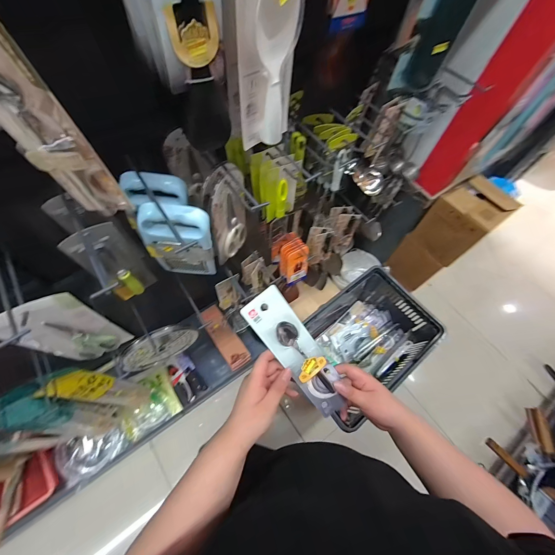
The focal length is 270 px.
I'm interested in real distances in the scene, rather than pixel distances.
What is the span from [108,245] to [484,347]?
79.03 inches

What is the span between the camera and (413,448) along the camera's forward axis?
429mm

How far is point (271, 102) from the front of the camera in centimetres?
40.4

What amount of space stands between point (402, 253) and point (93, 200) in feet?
4.30

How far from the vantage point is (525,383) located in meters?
1.53

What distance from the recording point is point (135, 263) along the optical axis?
61.8 cm

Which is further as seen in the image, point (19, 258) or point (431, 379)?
point (431, 379)

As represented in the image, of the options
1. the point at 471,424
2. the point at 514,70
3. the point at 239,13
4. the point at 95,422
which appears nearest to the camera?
the point at 239,13

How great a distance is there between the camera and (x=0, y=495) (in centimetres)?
100.6

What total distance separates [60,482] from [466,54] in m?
2.09

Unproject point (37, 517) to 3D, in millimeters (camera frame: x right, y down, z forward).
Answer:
(-966, 964, 1091)

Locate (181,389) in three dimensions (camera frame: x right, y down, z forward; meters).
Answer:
(-0.446, 0.522, 1.258)

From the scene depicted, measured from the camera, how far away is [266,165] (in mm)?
566

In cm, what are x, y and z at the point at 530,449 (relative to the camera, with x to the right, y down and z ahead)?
(109.4, 74.6, 117.5)

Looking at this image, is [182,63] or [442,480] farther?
[442,480]

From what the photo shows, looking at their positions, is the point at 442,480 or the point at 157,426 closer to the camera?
the point at 442,480

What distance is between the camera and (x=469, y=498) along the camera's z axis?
1.261ft

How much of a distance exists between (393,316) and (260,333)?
0.79 meters

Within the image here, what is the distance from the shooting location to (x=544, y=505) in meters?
1.12

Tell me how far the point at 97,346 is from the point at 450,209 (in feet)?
3.98

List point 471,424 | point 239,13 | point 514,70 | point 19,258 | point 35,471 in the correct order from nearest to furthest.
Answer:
1. point 239,13
2. point 19,258
3. point 514,70
4. point 35,471
5. point 471,424

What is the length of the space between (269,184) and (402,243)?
0.94 m

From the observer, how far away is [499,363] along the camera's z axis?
160.8cm
